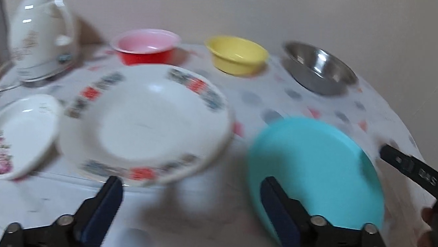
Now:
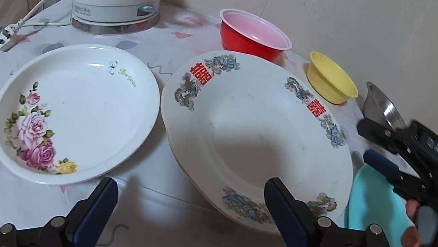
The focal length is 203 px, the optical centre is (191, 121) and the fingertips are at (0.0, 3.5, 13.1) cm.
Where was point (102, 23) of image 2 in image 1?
[39, 77]
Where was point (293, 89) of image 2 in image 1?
[175, 78]
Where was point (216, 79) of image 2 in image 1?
[105, 93]
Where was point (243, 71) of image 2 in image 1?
[129, 80]
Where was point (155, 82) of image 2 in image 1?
[61, 109]
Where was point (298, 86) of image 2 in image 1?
[180, 74]
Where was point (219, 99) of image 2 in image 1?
[108, 106]
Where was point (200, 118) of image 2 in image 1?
[88, 124]
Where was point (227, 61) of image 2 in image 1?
[114, 78]
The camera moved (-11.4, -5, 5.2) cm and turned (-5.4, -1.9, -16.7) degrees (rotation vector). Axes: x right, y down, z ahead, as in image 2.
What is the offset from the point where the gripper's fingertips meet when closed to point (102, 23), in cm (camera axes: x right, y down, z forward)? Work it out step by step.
Match in image 1: (39, 77)
Lens distortion: too large to triangulate
Depth by eye ≈ 23.9 cm
Right of the camera ≈ -12.4 cm
Down from the camera ≈ -13.7 cm
From the fingertips = (right, down, depth) - fingertips = (-12.4, -13.7, 23.9) - (0.0, 3.5, 13.1) = (-12.4, -17.2, 10.8) cm
Between the fingers? no
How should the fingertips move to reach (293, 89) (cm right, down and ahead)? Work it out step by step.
Match in image 1: (175, 78)
Lens distortion: too large to triangulate
Depth by eye ≈ 22.0 cm
Right of the camera ≈ 12.3 cm
Down from the camera ≈ -3.8 cm
From the fingertips = (right, down, depth) - fingertips = (12.3, -3.8, 22.0) - (0.0, 3.5, 13.1) = (12.3, -7.3, 8.9) cm
Between the fingers? no
